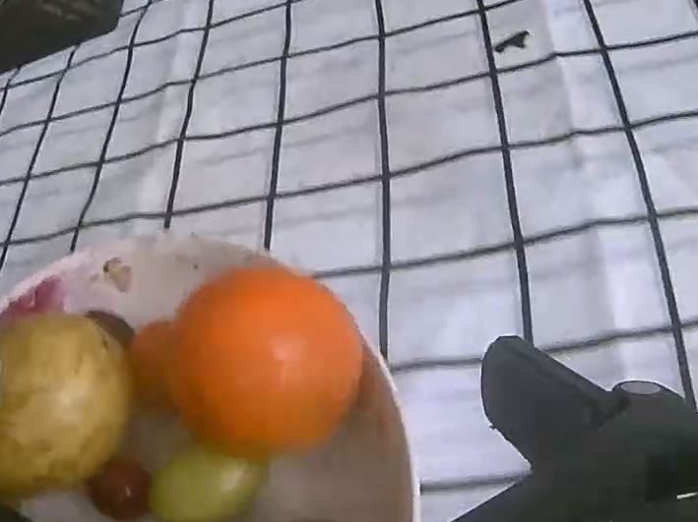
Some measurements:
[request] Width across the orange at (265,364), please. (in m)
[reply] 0.052
